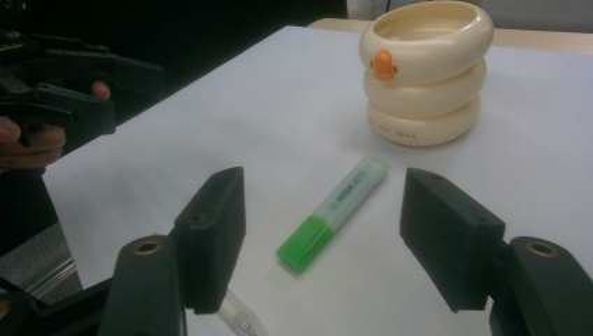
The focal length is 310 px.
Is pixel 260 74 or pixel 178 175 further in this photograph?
pixel 260 74

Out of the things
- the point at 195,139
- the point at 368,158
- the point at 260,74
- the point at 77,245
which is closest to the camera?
the point at 368,158

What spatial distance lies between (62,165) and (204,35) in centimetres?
38.1

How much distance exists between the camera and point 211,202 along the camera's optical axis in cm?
7.8

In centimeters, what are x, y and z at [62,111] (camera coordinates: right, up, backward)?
(-13.8, 3.4, -17.8)

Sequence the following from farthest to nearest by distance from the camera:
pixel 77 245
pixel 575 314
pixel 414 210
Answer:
pixel 77 245
pixel 414 210
pixel 575 314

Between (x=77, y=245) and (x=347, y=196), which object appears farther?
(x=77, y=245)

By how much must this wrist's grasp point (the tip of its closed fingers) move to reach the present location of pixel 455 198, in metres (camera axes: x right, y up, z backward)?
(0.033, -0.001, 0.033)

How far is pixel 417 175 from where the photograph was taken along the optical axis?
92mm

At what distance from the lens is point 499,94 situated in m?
0.307

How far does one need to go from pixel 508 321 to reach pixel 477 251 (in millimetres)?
15

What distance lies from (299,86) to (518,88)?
25.1cm

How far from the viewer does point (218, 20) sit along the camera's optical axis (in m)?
0.659

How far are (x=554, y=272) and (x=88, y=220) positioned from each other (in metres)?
0.380

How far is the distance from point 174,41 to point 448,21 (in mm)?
522

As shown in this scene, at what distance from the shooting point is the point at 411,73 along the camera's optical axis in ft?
0.746

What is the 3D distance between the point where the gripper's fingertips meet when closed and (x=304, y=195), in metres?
0.162

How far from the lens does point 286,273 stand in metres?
0.221

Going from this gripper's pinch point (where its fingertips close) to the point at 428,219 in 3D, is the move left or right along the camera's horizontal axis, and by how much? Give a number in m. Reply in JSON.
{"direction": "right", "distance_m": 0.028}

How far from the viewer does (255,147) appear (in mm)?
344

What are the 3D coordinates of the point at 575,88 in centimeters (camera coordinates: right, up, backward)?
(26.4, 7.5, -28.6)

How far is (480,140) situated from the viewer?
268mm

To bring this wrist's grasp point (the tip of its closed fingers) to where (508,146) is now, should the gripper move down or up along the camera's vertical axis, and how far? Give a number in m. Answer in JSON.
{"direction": "up", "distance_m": 0.025}

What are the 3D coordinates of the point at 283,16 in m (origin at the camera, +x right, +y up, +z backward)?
(-0.033, 0.397, -0.792)

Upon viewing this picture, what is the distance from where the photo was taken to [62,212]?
344 mm

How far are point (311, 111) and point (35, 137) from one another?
10.31 inches

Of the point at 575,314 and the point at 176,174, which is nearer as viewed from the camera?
the point at 575,314
